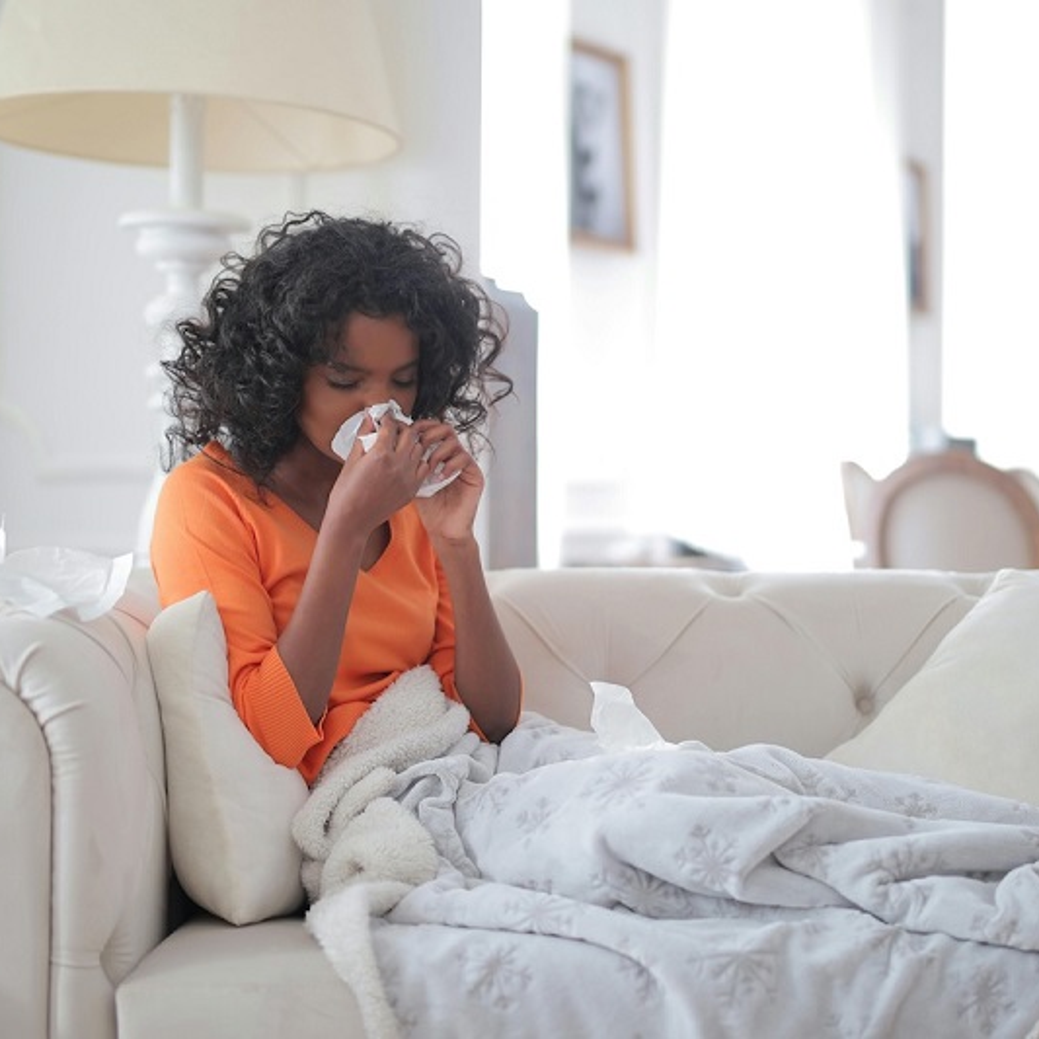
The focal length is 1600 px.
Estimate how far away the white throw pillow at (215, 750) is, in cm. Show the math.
Opposite edges: (206, 594), (244, 925)
Physical size: about 30.6 cm
Apparent size = sqrt((244 - 206)^2 + (925 - 594)^2) = 333 px
Distance from the camera = focal length * physical size / apparent size = 1600 * 30.6 / 333 = 147.0 cm
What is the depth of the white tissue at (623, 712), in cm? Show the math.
Opposite edges: (593, 681), (647, 749)
Physical size: about 9.4 cm
Apparent size = sqrt((647 - 593)^2 + (749 - 681)^2) = 87 px
Distance from the camera = focal length * physical size / apparent size = 1600 * 9.4 / 87 = 172.9 cm
